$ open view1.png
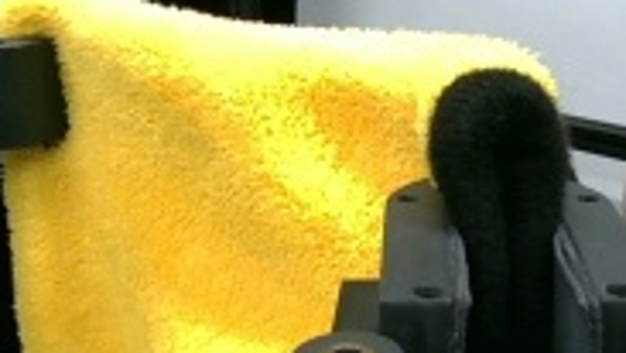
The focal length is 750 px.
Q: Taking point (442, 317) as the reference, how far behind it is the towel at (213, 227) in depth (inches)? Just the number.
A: 3.5
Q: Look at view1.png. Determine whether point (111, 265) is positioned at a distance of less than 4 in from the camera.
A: no
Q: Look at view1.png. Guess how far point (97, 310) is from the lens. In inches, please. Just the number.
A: 7.4
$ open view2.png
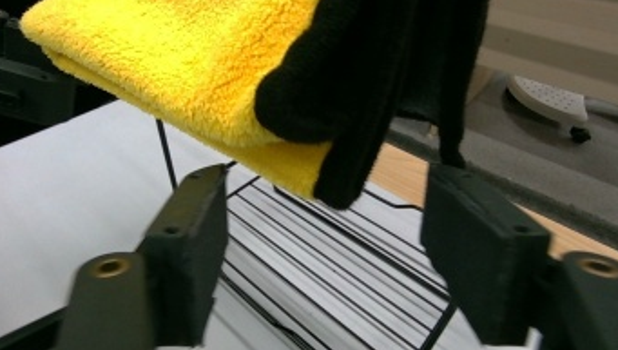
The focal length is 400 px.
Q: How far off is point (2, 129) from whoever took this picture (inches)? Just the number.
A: 53.7
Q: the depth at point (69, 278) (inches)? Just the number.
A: 12.3
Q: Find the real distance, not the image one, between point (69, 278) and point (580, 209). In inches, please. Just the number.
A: 55.7
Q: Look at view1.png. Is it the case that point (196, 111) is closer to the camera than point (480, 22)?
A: yes
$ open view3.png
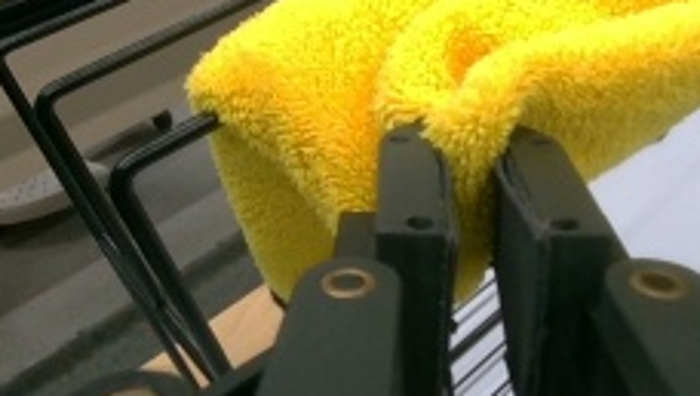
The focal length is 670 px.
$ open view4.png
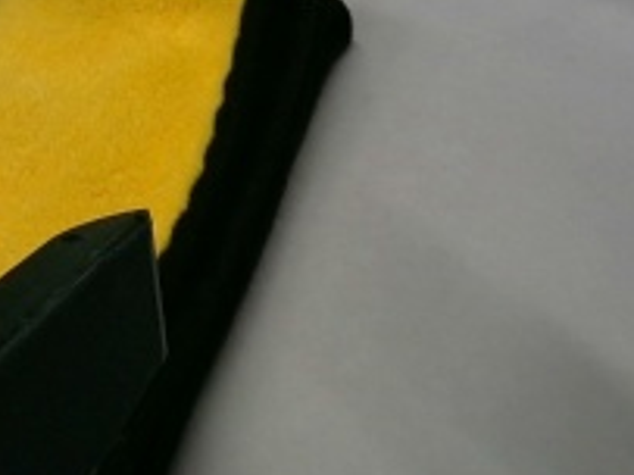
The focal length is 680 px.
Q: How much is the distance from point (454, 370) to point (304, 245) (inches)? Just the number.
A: 2.0
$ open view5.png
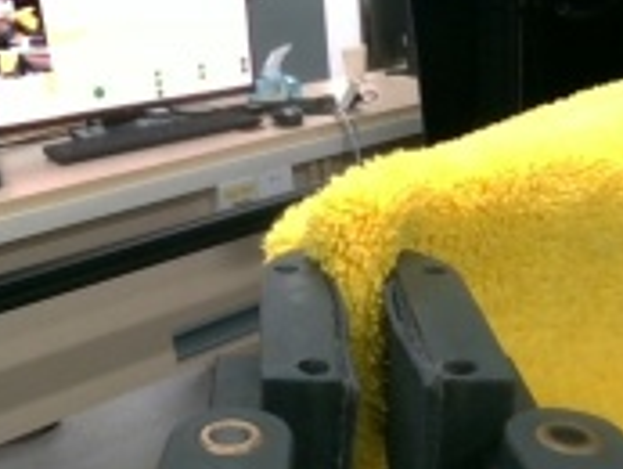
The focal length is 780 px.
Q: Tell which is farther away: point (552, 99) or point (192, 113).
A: point (192, 113)
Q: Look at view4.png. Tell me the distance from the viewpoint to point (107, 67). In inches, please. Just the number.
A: 8.1
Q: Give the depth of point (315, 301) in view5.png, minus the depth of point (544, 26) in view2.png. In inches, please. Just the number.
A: -41.6
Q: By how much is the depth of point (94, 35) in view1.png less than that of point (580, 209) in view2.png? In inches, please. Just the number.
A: 43.3
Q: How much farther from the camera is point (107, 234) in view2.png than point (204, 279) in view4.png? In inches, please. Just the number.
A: 7.6
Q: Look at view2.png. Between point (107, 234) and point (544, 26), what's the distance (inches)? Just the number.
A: 50.2
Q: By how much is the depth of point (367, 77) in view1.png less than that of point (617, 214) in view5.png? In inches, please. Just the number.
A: 1.1
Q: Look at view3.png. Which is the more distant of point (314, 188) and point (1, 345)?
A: point (1, 345)
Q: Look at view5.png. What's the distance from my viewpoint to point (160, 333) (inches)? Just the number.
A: 57.4
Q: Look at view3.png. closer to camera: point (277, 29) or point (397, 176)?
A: point (397, 176)
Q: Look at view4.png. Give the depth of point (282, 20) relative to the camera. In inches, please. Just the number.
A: 6.9
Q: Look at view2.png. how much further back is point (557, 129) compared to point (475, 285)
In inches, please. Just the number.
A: 59.7
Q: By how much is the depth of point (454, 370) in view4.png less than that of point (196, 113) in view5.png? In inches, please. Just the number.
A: 61.4
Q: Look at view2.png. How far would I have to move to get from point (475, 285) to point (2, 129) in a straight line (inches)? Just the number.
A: 68.1
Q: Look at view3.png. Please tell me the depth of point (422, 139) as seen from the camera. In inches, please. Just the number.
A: 3.9
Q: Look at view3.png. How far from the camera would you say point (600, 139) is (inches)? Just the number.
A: 4.4
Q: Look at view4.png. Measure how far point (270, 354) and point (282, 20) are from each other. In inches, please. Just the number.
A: 3.3
